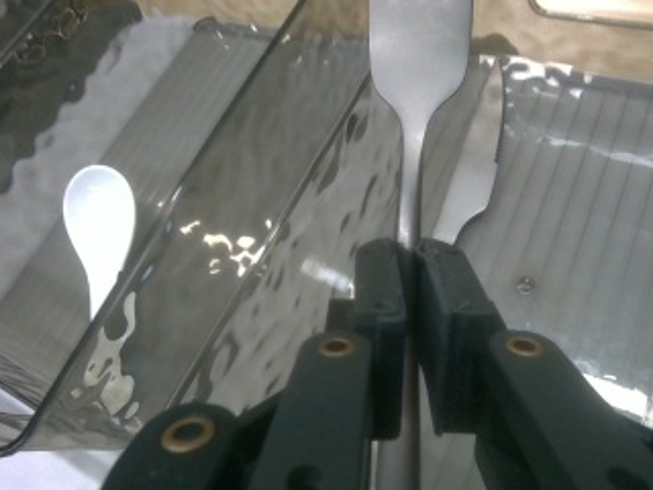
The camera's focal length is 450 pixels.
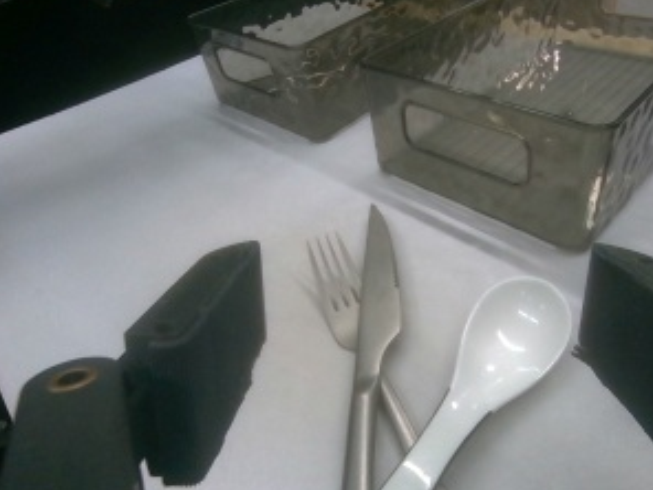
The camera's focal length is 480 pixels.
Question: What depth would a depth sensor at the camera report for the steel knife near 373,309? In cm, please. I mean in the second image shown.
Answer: ~22.8cm

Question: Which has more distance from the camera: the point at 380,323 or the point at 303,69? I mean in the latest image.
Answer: The point at 303,69

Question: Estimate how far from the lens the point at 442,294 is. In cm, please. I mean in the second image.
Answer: ~24.0cm

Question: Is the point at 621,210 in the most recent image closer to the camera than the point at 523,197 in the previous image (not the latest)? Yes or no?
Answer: No

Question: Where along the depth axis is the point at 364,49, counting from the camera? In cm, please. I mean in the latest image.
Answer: ~36.2cm

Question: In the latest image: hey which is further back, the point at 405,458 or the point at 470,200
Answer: The point at 470,200

